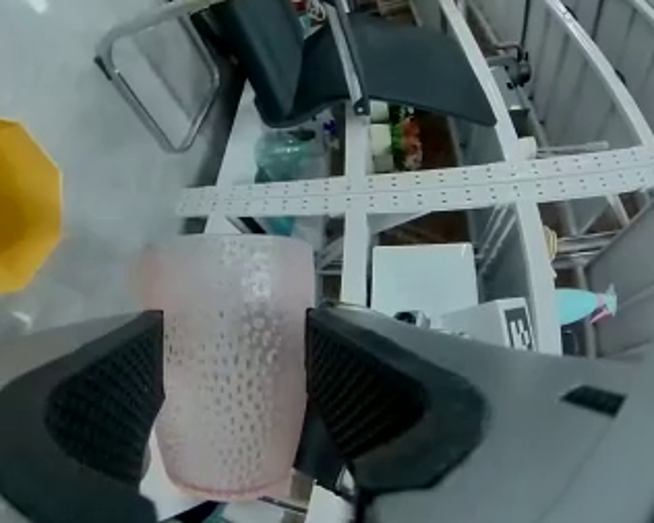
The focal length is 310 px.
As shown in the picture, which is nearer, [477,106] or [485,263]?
[477,106]

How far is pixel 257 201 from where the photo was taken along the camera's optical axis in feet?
3.02

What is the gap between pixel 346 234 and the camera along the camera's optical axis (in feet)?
2.76

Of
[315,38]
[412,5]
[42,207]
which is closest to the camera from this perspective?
[42,207]

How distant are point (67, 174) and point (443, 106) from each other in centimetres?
92.6

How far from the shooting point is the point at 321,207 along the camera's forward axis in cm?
87.3

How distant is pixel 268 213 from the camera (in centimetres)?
90.5

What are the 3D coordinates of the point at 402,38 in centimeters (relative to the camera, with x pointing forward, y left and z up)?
(82.5, -27.6, 65.9)

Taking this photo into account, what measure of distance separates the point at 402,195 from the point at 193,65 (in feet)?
2.94

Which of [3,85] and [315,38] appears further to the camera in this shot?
[315,38]

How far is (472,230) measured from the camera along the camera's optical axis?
1.33m

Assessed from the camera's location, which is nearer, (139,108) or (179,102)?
(139,108)

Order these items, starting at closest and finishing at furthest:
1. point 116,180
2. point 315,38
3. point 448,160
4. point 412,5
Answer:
point 116,180
point 315,38
point 448,160
point 412,5

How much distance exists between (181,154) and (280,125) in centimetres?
41.8

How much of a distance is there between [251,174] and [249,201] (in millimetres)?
236

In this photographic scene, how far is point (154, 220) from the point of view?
0.86 m

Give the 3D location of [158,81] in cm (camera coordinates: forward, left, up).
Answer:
(77.8, 52.4, 56.1)

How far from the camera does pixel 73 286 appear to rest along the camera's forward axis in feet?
2.02

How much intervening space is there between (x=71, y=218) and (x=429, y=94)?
93.3 cm

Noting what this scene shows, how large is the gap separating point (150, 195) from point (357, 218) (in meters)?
0.61

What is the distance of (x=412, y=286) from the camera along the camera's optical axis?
800mm

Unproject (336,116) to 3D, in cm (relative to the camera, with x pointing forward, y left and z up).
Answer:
(115.3, -5.8, 55.5)

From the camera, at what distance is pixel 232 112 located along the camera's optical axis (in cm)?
125.7
